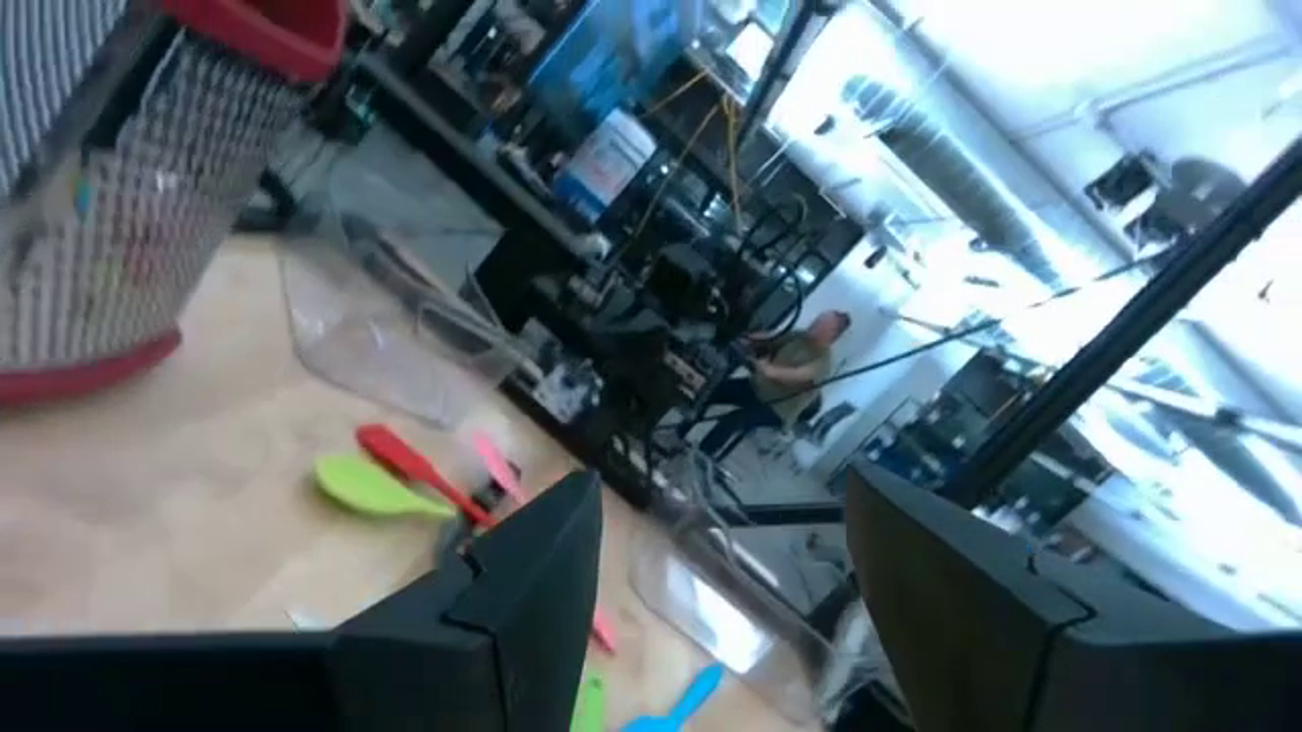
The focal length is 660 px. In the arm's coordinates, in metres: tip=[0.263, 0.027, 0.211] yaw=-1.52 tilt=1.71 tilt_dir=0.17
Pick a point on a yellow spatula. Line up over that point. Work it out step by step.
Yellow spatula: pixel (354, 480)
Going straight down, the gripper lands: below the image
Error right in the image ≈ -0.081 m
Error up in the image ≈ 0.278 m
Image right, in the arm's axes = (cos(yaw), sin(yaw)) = (cos(-1.52), sin(-1.52)) = (0.051, -0.999)
Image up, in the arm's axes = (-sin(yaw), cos(yaw)) = (0.999, 0.051)
Move = error right × image right + error up × image up = -0.081 × (0.051, -0.999) + 0.278 × (0.999, 0.051) = (0.274, 0.095) m
New position = tip + move = (0.263, 0.027) + (0.274, 0.095) = (0.537, 0.122) m
Length of the move = √(0.274² + 0.095²) = 0.290 m
Already lined up (within 0.02 m)? 0.290 ≥ 0.02, so no
